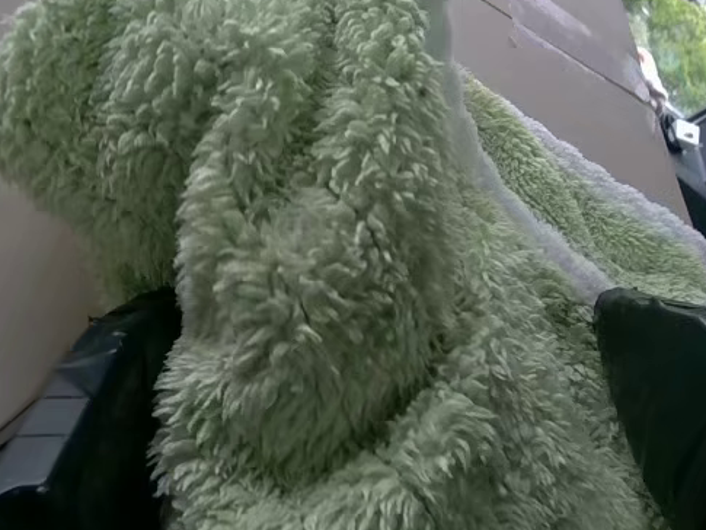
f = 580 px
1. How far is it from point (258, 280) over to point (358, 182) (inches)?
0.6 in
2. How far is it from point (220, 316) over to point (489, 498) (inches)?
1.4 in
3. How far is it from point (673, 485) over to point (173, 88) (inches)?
3.2 in
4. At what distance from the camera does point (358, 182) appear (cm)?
6.4 cm
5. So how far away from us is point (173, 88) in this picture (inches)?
2.7 in
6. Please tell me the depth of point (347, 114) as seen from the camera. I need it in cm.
6.6 cm
